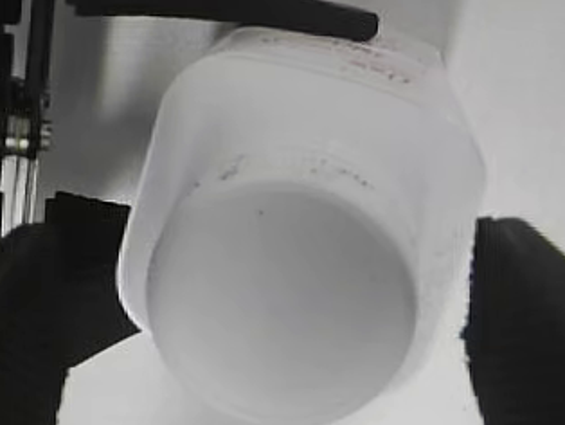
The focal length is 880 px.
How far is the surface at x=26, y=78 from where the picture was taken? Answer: 0.173 metres
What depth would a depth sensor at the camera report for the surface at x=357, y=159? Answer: 0.129 metres
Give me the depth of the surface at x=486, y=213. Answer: 0.247 metres
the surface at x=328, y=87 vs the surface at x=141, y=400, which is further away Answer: the surface at x=141, y=400
